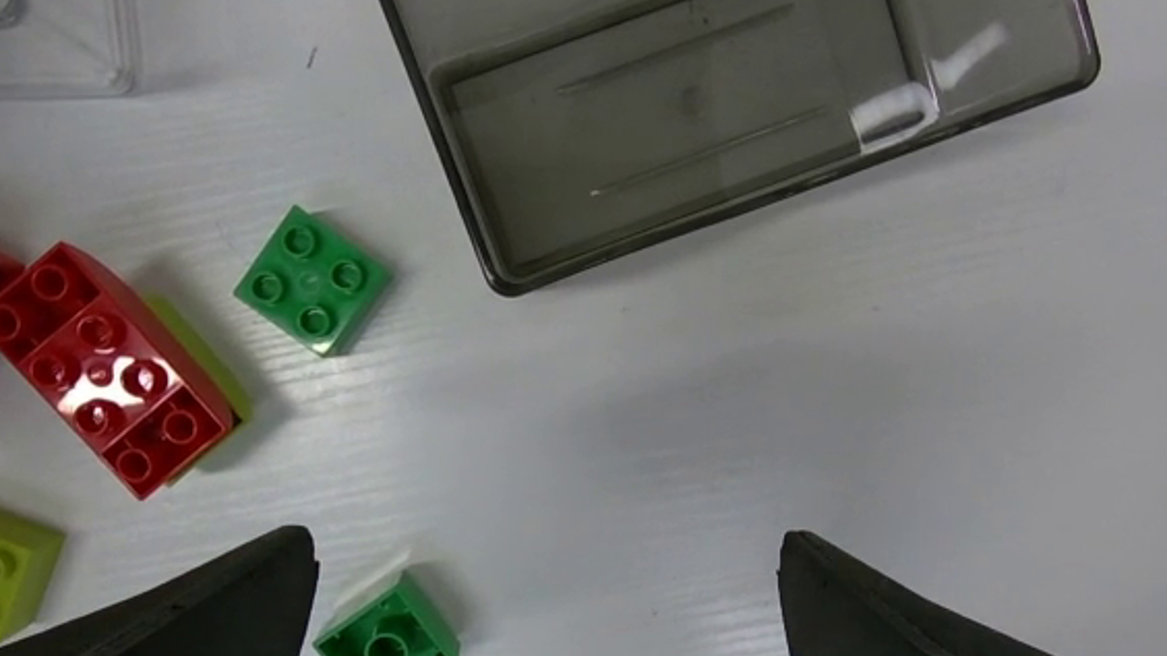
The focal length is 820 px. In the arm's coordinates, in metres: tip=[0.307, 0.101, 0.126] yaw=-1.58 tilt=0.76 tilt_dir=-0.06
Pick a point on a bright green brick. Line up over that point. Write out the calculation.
Bright green brick: pixel (394, 648)
Spot straight below the gripper: (541, 464)
Offset right in the image: about -0.046 m
Offset up in the image: about -0.056 m
Image right, in the arm's axes = (cos(yaw), sin(yaw)) = (cos(-1.58), sin(-1.58)) = (-0.009, -1.000)
Image up, in the arm's axes = (-sin(yaw), cos(yaw)) = (1.000, -0.009)
Move = offset right * image right + offset up * image up = -0.046 * (-0.009, -1.000) + (-0.056) * (1.000, -0.009) = (-0.056, 0.047) m
Goal = tip + move = (0.307, 0.101) + (-0.056, 0.047) = (0.251, 0.148) m
Length of the move = sqrt((-0.056)^2 + 0.047^2) = 0.073 m
Already lined up (within 0.02 m)? 0.073 >= 0.02, so no
